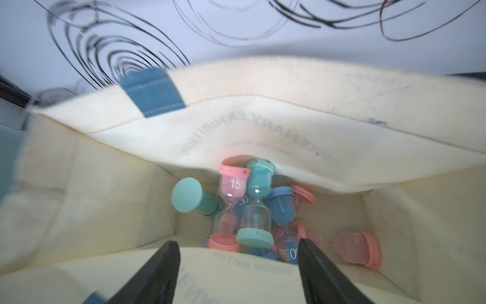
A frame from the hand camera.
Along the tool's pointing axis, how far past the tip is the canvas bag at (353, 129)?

55 millimeters

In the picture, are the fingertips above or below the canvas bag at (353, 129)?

Below

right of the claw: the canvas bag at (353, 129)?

Yes

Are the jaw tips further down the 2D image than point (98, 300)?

No

